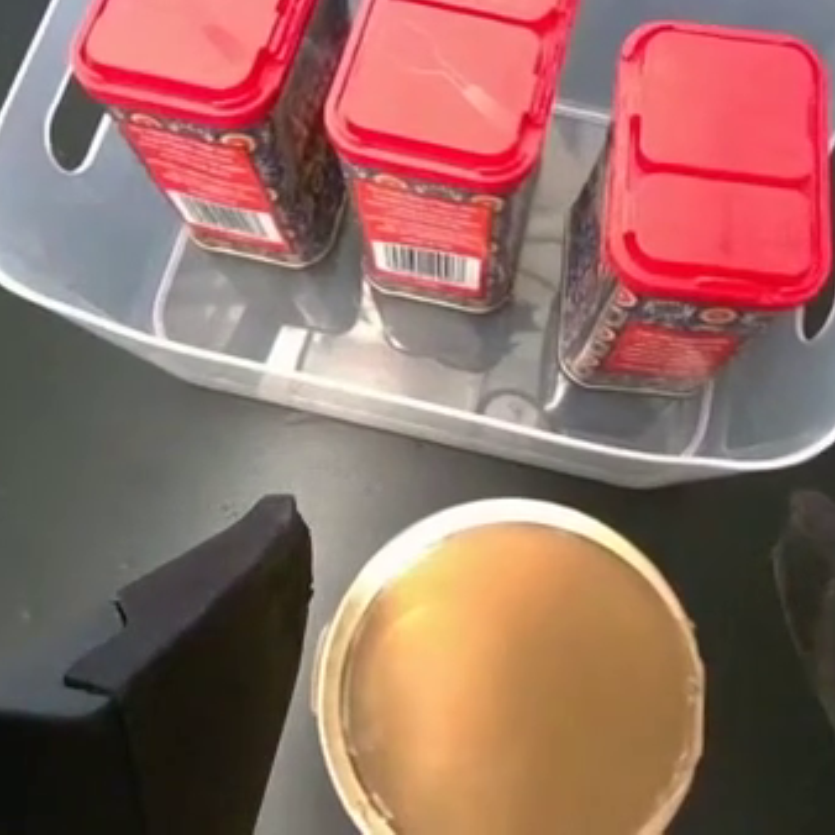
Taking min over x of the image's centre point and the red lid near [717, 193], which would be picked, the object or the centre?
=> the centre
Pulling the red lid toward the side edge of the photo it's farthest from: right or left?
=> left
